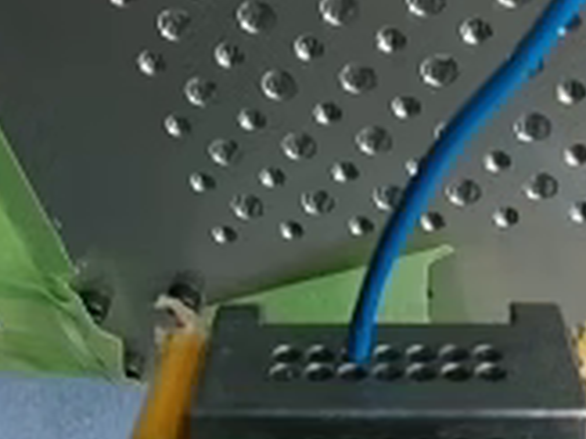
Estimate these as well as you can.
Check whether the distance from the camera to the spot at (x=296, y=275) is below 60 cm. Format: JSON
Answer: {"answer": true}
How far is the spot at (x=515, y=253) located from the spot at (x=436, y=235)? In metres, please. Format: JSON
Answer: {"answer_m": 0.02}
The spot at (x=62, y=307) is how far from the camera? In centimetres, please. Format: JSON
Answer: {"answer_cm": 35}
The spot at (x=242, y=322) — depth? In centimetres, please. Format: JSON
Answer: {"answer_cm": 12}
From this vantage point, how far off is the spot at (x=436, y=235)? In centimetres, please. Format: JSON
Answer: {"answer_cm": 30}
